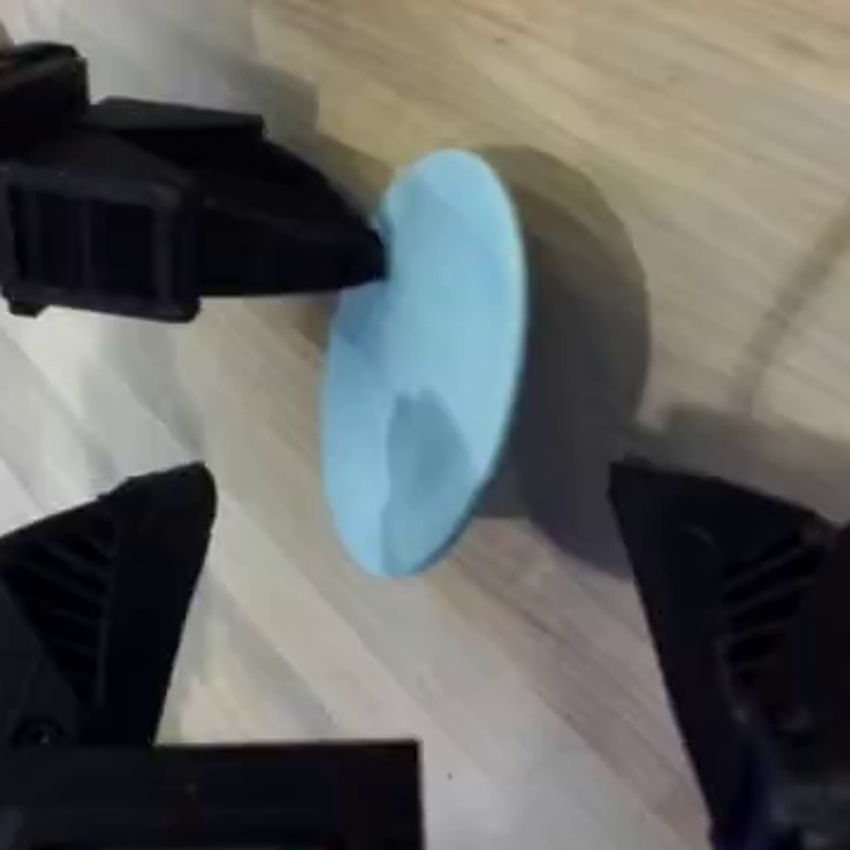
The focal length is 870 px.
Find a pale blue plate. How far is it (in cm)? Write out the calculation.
Pixel: (429, 325)
Opposite edges: (395, 574), (455, 152)
Size in the image = sqrt((455 - 395)**2 + (574 - 152)**2) = 426 px
Physical size ~ 10.9 cm
Depth = focal length * physical size / size in the image = 870 * 10.9 / 426 = 22.3 cm
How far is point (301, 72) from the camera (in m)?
0.280
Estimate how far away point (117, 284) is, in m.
0.230
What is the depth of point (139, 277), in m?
0.228
